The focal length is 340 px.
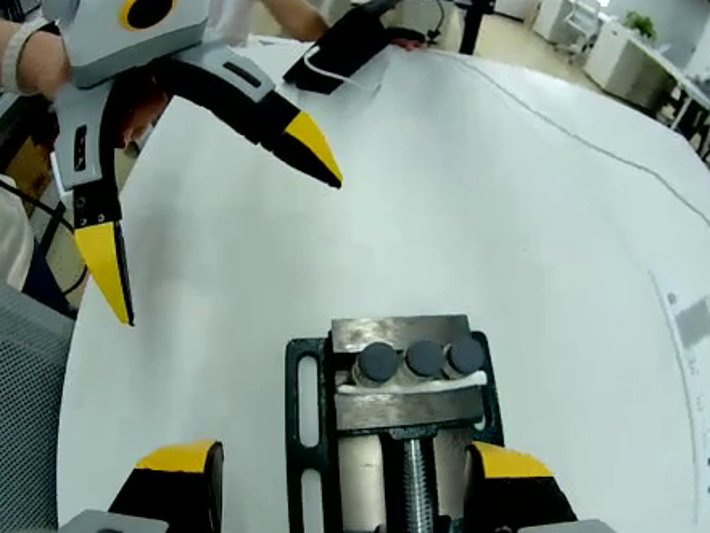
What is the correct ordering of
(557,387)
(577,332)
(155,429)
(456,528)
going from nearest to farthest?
1. (456,528)
2. (155,429)
3. (557,387)
4. (577,332)

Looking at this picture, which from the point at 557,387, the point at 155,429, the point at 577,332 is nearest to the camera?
the point at 155,429

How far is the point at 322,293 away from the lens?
0.790 ft

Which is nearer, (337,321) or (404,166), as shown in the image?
(337,321)

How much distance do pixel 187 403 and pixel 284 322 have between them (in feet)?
0.284

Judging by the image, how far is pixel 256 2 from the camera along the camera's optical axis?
0.641m

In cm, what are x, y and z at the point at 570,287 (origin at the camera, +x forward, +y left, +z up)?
(26.1, -19.3, -1.6)

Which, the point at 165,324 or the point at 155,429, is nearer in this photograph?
the point at 155,429

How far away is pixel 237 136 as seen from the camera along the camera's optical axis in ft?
1.098

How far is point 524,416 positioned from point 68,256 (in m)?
1.556

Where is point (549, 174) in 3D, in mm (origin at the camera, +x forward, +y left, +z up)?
(344, -228, 109)

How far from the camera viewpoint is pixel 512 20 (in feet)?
10.984

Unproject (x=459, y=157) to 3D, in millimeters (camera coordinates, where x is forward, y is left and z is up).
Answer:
(338, -112, 117)

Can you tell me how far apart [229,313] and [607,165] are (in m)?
0.517

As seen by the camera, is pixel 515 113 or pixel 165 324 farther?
pixel 515 113

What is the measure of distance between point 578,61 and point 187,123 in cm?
408.2

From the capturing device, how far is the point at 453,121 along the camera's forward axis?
14.83 inches

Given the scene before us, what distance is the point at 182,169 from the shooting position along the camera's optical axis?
0.304 m

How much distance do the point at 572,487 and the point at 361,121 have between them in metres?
0.399

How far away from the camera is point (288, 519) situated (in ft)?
0.516

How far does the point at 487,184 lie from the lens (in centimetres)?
31.9

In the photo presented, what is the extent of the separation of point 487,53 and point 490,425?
9.956 ft

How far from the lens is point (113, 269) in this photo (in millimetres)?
124
